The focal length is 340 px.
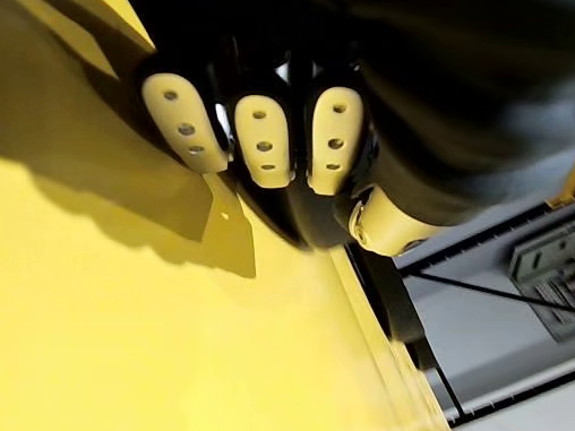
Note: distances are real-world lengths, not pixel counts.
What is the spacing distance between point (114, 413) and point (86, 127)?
0.172 ft

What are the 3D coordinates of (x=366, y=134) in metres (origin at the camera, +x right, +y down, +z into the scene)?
(0.019, -0.020, 0.081)

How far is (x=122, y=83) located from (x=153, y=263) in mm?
45

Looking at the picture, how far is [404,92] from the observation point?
5.2 cm

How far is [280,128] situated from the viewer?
3.44 inches

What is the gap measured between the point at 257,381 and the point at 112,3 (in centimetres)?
9.5

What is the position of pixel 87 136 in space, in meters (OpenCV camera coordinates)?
(-0.038, -0.015, 0.071)

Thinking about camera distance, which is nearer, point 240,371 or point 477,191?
point 477,191

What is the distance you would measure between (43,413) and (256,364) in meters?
0.047

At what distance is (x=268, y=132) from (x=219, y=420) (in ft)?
0.217

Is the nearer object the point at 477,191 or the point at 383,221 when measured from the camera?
the point at 477,191

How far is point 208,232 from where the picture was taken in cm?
9.2

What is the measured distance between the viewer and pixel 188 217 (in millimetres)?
87

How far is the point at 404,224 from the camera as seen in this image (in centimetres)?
7.9

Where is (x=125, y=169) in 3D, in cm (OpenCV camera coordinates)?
(-3.4, -1.0, 7.8)

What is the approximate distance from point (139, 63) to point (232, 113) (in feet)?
0.070

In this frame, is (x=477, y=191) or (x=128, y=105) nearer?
(x=477, y=191)

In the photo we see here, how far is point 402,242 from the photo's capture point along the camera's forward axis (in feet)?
0.284

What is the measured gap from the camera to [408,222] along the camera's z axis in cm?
7.7

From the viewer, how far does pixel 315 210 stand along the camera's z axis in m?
0.127

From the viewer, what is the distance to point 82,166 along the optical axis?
0.066 meters
